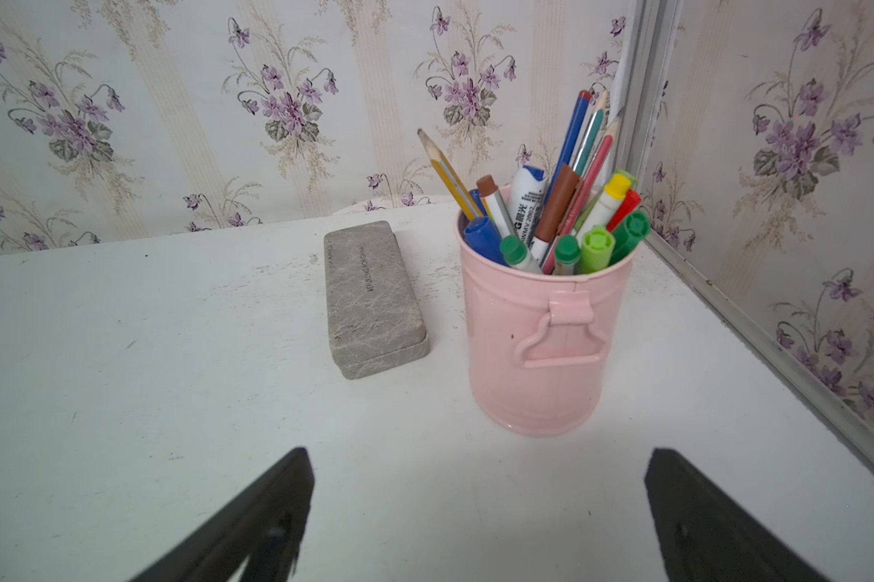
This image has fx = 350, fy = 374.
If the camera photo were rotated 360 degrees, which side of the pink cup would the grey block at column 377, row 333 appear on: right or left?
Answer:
Left
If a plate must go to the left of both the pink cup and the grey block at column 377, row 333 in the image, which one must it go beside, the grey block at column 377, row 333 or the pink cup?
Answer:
The grey block
